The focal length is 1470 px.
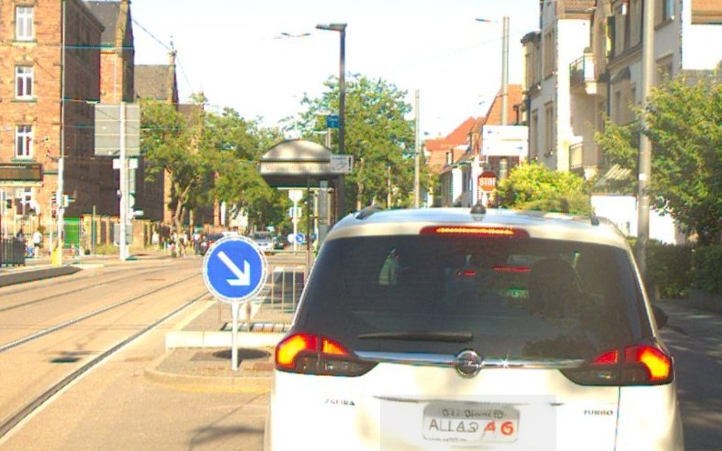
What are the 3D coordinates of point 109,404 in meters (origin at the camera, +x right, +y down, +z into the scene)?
(-2.24, 1.52, 13.17)

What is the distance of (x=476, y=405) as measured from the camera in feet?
19.1

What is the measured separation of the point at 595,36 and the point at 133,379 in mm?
53453

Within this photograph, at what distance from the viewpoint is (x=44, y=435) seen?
11163 millimetres

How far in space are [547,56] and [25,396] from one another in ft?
191

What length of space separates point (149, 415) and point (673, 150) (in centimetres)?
2442

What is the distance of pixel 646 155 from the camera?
3449cm

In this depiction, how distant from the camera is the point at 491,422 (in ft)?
19.4

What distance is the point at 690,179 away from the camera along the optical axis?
113 ft

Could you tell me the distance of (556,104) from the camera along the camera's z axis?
67.4 meters

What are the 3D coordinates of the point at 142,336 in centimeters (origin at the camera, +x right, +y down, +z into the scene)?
(-320, 156, 2163)

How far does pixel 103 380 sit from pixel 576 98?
5353 cm

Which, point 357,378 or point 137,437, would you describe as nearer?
point 357,378

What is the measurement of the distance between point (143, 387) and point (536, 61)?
201ft

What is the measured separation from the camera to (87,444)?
10.7 metres

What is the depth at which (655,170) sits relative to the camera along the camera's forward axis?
1404 inches

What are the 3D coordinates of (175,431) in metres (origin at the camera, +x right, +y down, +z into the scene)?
(-1.44, 1.52, 11.44)

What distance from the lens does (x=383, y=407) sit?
5845 millimetres

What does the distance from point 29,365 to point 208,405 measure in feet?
16.4
